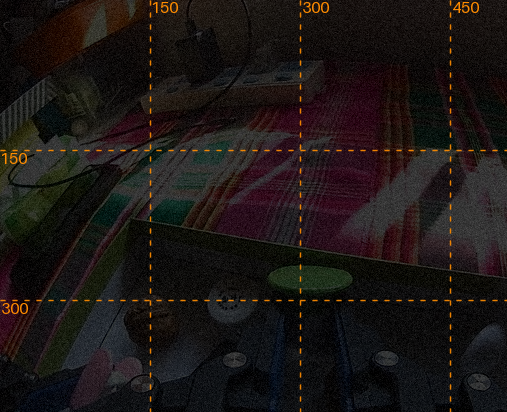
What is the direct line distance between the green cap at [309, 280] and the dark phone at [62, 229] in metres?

0.270m

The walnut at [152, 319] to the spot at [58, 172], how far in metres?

0.250m

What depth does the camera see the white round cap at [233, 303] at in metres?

0.138m

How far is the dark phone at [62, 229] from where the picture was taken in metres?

0.267m

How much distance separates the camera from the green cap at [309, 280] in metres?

0.109m

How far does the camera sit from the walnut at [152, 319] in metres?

0.141m

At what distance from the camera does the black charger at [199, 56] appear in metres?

0.341m

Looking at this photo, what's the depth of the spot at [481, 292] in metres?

0.098m

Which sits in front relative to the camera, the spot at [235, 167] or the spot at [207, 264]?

the spot at [207, 264]

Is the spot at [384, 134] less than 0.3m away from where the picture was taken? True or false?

true

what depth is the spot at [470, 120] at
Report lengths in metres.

0.225m

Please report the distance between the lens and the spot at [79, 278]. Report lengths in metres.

0.212m

